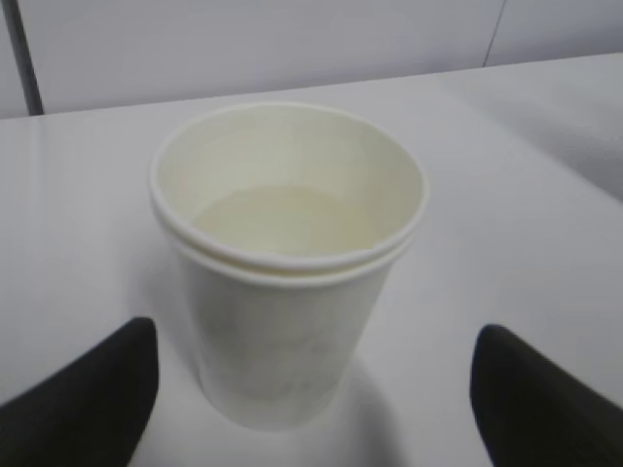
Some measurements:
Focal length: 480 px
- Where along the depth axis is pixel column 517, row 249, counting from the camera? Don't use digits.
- Twenty-five centimetres.
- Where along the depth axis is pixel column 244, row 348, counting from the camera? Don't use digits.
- Thirteen centimetres.
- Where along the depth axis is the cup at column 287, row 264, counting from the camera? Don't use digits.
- Eleven centimetres.
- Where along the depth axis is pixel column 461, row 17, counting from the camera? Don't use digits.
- Forty-three centimetres.
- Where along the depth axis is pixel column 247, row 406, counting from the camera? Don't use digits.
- Fifteen centimetres.
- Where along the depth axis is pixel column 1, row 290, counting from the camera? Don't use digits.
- Nineteen centimetres.
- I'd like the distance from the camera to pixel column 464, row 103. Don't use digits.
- Thirty-nine centimetres.
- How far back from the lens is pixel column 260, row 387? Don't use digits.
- Fourteen centimetres.
